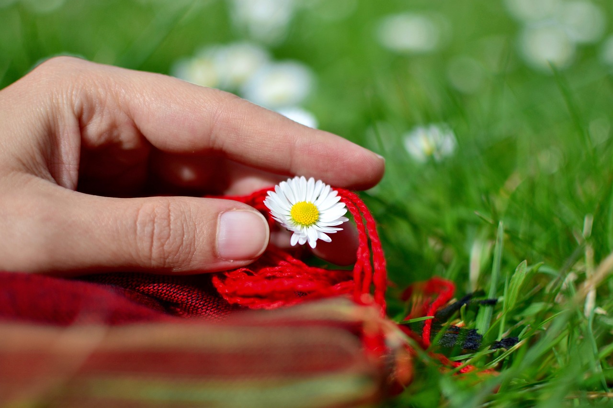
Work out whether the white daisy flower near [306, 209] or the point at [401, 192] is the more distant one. the point at [401, 192]
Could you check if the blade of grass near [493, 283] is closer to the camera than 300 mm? yes
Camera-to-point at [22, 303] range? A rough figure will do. roughly 132 mm
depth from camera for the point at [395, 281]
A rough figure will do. roughly 202 mm
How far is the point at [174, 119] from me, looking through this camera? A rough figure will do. roughly 181 mm
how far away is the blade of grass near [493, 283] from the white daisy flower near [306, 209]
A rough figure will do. roughly 54 mm
